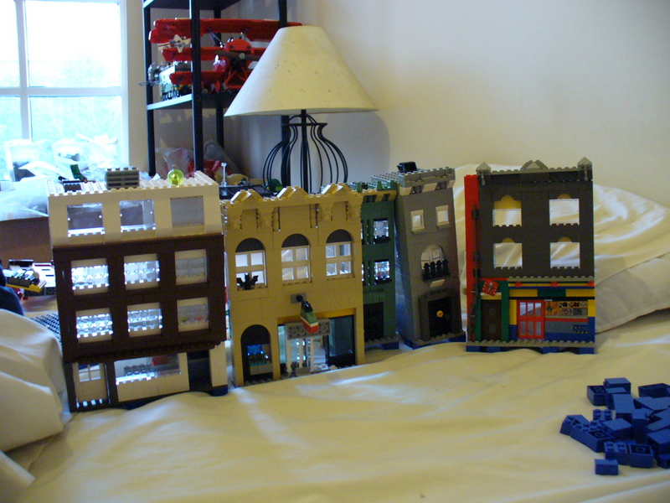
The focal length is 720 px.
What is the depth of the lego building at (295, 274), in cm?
79.1
